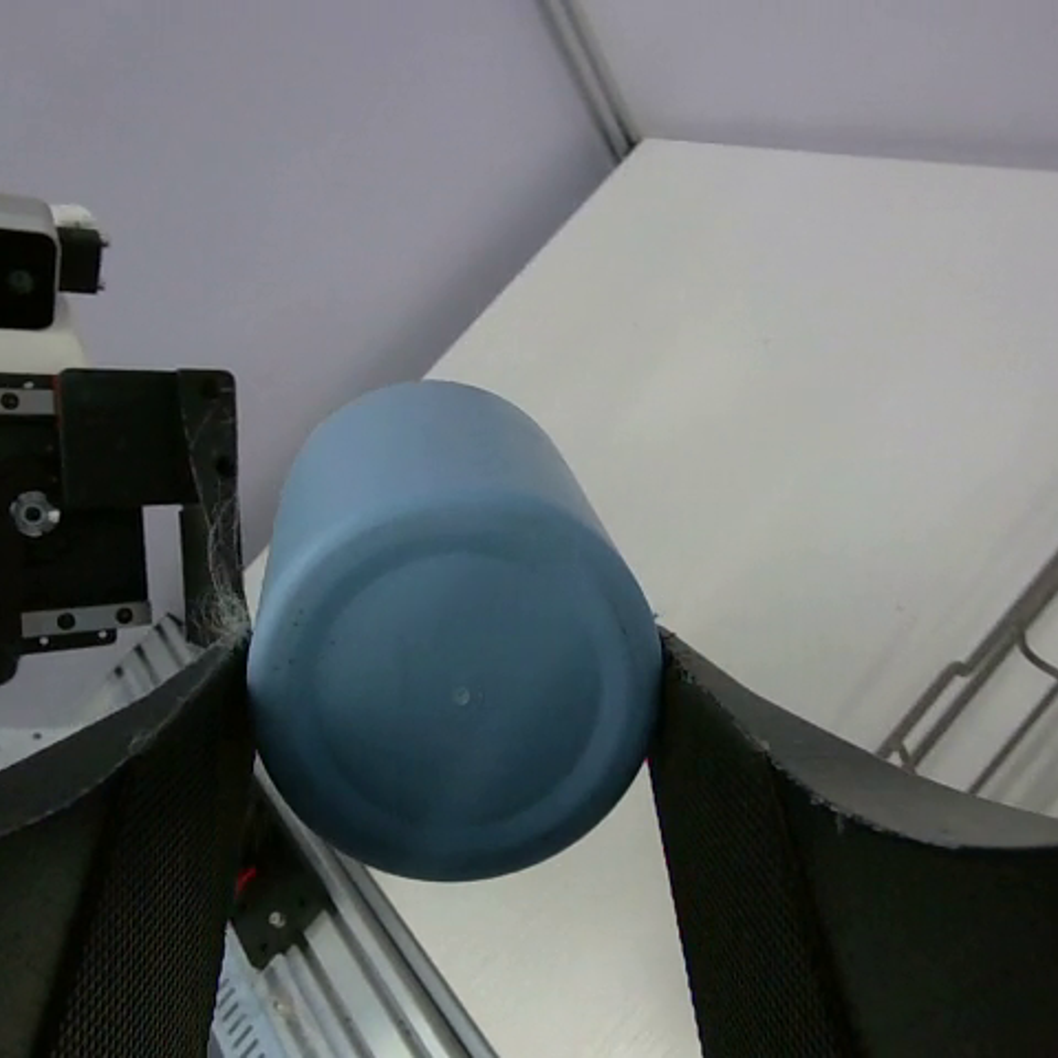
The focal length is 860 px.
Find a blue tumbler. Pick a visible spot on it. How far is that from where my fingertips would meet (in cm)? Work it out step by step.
Where the fingertips would meet: pixel (452, 651), depth ≈ 14.9 cm
Blue tumbler: pixel (455, 662), depth ≈ 11.8 cm
Ahead = object depth - fingertip depth = 11.8 - 14.9 = -3.1 cm
Right of the fingertips ≈ 0.1 cm
Down from the fingertips ≈ -0.3 cm
Total distance = √(ahead² + right² + down²) = √((-3.1)² + 0.1² + (-0.3)²) = 3.1 cm
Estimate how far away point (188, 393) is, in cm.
30.7
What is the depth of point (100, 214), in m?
0.720
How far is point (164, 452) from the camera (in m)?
0.307
